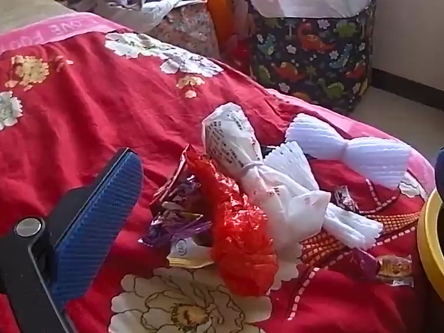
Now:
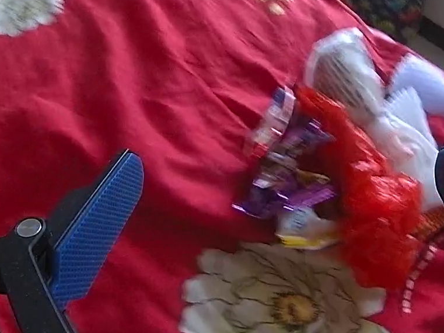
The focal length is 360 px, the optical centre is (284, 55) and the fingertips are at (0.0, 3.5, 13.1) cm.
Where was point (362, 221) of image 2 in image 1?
[218, 243]
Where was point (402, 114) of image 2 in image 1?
[276, 163]
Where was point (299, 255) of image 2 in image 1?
[192, 275]
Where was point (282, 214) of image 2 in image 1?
[171, 244]
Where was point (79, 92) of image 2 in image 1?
[37, 174]
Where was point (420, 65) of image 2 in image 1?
[306, 120]
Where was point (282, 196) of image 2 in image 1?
[169, 230]
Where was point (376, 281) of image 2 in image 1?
[242, 291]
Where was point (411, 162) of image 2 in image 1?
[274, 199]
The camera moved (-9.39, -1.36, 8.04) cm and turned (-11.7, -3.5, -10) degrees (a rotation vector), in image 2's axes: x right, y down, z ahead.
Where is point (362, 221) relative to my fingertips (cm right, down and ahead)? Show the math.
Same point in image 1: (218, 243)
Lens distortion: too large to triangulate
Estimated depth ≈ 17.6 cm
Right of the camera ≈ 4.2 cm
Down from the camera ≈ 8.9 cm
Offset = (right, down, depth) - fingertips = (4.2, 8.9, 17.6) - (0.0, 3.5, 13.1) = (4.2, 5.4, 4.5) cm
If I closed now, would that point be between the fingertips? no
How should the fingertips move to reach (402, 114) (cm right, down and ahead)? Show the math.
Same point in image 1: (276, 163)
Lens distortion: small
Corrected for the turn = (276, 163) rotated by (11.7, 3.5, 10) degrees = (286, 86)
Parallax in x = 286 - 402 = -116 px
Pixels from centre = 286 - 284 = 2 px
Depth = (focal length · move right - pixels from centre · move ahead) / parallax = (360 · (-9.39) - 2 · 8.04) / (-116) = (-3380.4 - 16.08) / (-116) = -3396.48 / (-116) = 29.3 cm
Right of the camera ≈ 10.1 cm
Down from the camera ≈ 5.0 cm
Offset = (right, down, depth) - fingertips = (10.1, 5.0, 29.3) - (0.0, 3.5, 13.1) = (10.1, 1.5, 16.2) cm
If I closed now, would that point be between the fingertips? no
